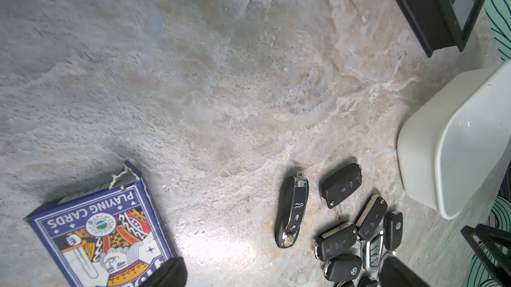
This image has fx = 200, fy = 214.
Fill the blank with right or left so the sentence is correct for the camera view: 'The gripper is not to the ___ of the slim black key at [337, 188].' Right.
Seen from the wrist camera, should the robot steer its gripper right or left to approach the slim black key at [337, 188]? Right.
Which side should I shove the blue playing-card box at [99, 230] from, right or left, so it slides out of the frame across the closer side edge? Right.
